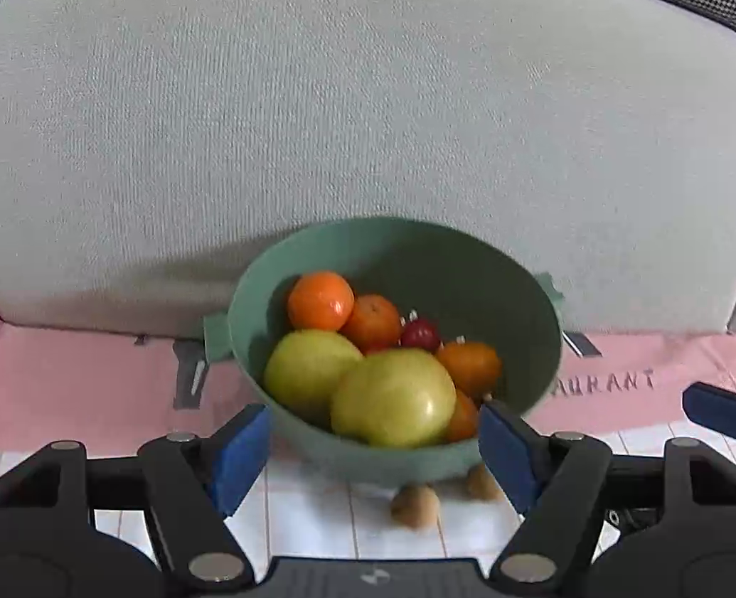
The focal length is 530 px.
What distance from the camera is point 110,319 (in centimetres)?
39.1

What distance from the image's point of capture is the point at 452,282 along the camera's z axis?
15.22 inches

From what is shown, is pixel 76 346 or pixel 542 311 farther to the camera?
pixel 76 346

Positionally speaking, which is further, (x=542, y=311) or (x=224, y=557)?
(x=542, y=311)

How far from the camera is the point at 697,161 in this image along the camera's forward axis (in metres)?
0.403

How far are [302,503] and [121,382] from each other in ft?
0.531

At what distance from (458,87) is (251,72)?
14.7cm

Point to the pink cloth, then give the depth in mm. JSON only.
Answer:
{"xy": [606, 383], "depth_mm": 382}

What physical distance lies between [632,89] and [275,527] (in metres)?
0.417

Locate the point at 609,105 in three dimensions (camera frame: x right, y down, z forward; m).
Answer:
(0.194, -0.155, 0.374)

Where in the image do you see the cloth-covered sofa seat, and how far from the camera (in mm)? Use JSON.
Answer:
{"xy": [102, 382], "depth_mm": 346}

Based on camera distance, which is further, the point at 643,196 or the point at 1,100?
the point at 643,196

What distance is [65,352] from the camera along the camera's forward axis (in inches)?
14.49

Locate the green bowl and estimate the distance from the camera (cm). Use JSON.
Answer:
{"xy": [521, 311], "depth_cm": 34.4}

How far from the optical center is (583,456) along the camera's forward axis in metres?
0.092

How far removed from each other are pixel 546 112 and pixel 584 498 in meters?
0.355

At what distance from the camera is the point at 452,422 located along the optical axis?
0.274 meters

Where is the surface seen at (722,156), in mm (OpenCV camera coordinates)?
(336, -134, 407)

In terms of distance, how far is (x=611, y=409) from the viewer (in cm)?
36.1

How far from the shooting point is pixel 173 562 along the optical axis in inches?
2.43
